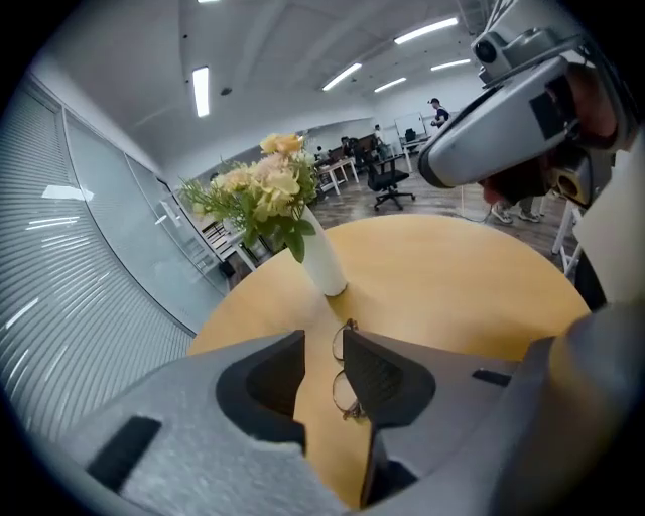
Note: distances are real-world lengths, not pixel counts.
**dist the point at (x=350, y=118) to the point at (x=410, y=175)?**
Roughly 3.58 meters

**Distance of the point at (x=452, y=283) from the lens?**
Roughly 0.23 meters

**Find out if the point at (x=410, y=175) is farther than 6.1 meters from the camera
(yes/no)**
No

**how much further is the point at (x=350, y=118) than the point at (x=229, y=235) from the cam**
Roughly 2.66 meters

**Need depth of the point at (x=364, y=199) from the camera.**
Roughly 3.01 meters

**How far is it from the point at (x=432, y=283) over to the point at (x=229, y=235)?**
Roughly 2.03 meters

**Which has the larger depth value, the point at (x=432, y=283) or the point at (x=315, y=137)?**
The point at (x=315, y=137)

